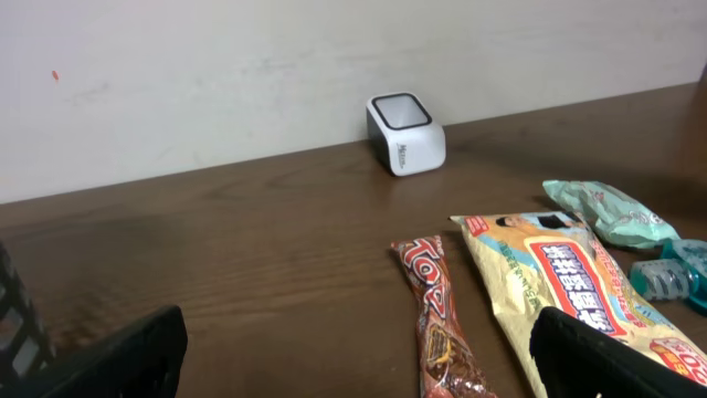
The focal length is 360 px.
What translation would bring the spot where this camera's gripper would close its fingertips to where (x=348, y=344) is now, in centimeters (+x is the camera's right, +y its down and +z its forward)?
(-0.5, 8.2, 19.2)

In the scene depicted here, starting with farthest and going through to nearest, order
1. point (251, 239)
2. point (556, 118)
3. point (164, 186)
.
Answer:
1. point (556, 118)
2. point (164, 186)
3. point (251, 239)

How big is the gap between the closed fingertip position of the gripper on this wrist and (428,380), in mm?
173

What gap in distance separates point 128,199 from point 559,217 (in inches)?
21.99

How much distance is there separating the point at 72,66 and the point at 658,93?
1089 mm

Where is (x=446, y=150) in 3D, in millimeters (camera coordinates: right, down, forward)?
(149, -81, 594)

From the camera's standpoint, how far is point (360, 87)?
1.996 feet

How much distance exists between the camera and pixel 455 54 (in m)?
0.628

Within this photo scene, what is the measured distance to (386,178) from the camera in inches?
20.64

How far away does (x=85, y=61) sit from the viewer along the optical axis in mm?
483

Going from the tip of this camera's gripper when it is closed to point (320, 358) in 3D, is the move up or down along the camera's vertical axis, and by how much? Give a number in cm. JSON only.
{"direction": "down", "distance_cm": 9.0}

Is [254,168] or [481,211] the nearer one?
[481,211]

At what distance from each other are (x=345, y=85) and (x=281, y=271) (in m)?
0.355

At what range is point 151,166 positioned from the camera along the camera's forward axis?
57.3 cm

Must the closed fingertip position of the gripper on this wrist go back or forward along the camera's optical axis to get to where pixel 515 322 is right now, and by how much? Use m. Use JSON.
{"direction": "forward", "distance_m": 0.163}

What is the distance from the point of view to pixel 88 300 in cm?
35.0

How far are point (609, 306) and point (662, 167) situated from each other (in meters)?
0.365

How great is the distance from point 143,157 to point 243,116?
17.0 centimetres

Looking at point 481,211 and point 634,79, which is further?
point 634,79

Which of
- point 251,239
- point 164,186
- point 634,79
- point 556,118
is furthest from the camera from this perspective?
point 634,79

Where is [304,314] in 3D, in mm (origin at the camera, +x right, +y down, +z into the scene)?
(-46, 102, 317)

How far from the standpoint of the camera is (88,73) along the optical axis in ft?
1.610

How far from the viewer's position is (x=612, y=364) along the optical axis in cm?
6.6

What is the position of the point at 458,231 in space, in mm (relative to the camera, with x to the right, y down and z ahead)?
(115, 36, 404)

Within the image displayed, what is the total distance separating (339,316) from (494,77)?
55.9cm

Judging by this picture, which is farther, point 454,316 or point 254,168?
point 254,168

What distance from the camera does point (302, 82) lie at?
0.577 meters
